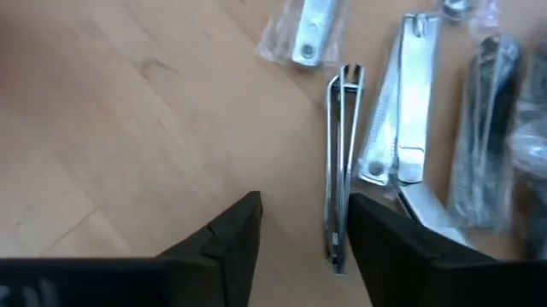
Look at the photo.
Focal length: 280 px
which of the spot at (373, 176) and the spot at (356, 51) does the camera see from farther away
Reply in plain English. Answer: The spot at (356, 51) is farther.
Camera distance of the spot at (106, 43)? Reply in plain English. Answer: The camera is 0.124 metres from the spot at (106, 43).
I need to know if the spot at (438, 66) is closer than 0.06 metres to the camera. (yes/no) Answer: no
